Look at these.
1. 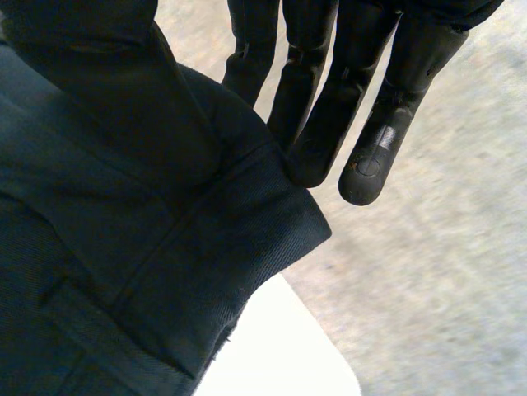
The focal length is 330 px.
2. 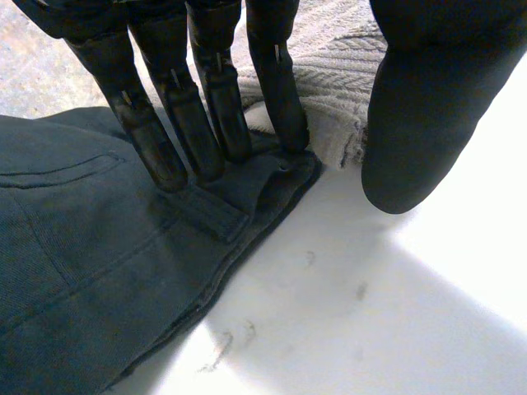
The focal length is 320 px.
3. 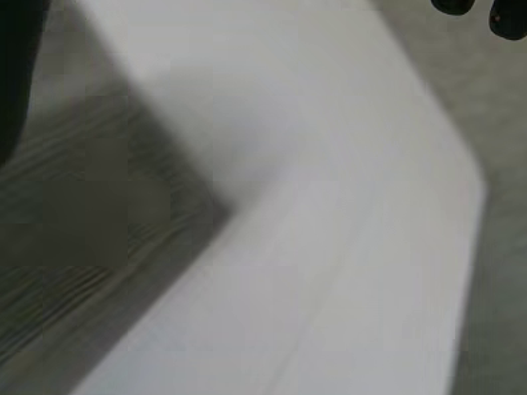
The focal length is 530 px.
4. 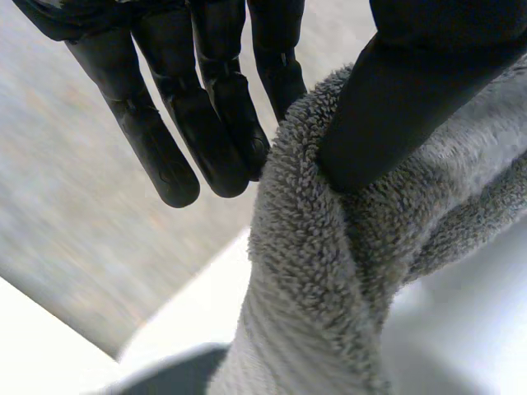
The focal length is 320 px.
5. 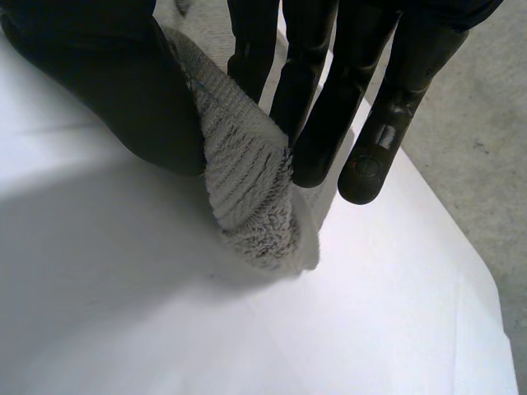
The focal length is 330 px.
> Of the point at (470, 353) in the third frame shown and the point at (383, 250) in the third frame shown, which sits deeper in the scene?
Looking at the point at (470, 353) in the third frame shown and the point at (383, 250) in the third frame shown, the one further back is the point at (470, 353) in the third frame shown.
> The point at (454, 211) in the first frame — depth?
The camera's distance to the point at (454, 211) in the first frame comes out to 56.5 cm.
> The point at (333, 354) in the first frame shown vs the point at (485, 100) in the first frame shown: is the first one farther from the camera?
Yes
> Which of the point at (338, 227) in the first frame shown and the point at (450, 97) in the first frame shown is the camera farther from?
Of the point at (338, 227) in the first frame shown and the point at (450, 97) in the first frame shown, the one farther from the camera is the point at (338, 227) in the first frame shown.
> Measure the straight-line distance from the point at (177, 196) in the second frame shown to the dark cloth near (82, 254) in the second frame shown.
The vector from the point at (177, 196) in the second frame shown to the dark cloth near (82, 254) in the second frame shown has a length of 4.5 cm.
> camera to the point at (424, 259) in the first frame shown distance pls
Judging by eye, the point at (424, 259) in the first frame shown is 59.5 cm from the camera.
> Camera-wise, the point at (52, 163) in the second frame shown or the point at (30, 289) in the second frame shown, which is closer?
Out of the point at (52, 163) in the second frame shown and the point at (30, 289) in the second frame shown, closest to the camera is the point at (30, 289) in the second frame shown.
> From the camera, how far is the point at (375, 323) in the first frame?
Seen from the camera, the point at (375, 323) in the first frame lies at a depth of 64.6 cm.
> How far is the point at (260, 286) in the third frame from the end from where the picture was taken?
The depth at the point at (260, 286) in the third frame from the end is 28.3 cm.
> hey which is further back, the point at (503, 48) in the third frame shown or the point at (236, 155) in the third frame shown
Checking the point at (503, 48) in the third frame shown against the point at (236, 155) in the third frame shown, the farther from the camera turns out to be the point at (503, 48) in the third frame shown.
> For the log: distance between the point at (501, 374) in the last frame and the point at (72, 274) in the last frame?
Taking depth into account, the point at (501, 374) in the last frame and the point at (72, 274) in the last frame are 48.3 cm apart.
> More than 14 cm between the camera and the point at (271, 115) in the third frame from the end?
Yes
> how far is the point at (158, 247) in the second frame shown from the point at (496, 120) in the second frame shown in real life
Taking depth into account, the point at (496, 120) in the second frame shown and the point at (158, 247) in the second frame shown are 14.3 cm apart.
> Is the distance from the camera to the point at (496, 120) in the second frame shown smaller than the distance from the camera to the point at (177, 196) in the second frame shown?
Yes
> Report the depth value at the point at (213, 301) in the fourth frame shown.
Along the camera's viewing axis, the point at (213, 301) in the fourth frame shown is 54.1 cm out.
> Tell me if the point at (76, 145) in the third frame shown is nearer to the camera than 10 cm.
No
